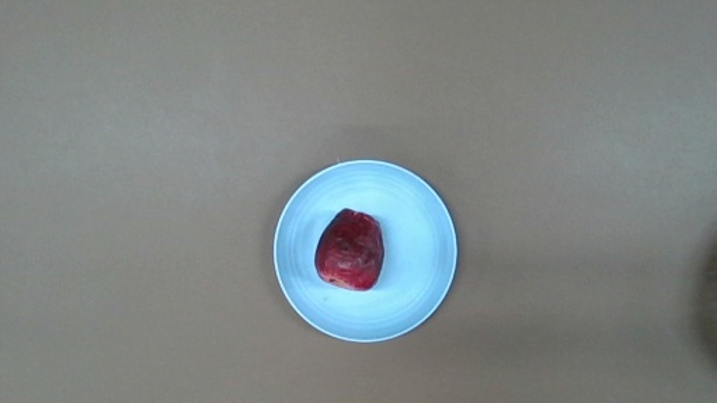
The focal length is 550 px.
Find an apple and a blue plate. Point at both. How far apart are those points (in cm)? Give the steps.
Apple: pixel (351, 249), depth ≈ 52.3 cm
Blue plate: pixel (421, 259), depth ≈ 60.6 cm
Offset in the image plane ≈ 7.7 cm
Depth offset = 60.6 − 52.3 = 8.3 cm
Total distance = √(offset in the image plane² + depth offset²) = √(7.7² + 8.3²) = 11.3 cm
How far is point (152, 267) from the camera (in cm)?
61.5
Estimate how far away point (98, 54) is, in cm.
58.3
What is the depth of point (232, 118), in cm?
59.4
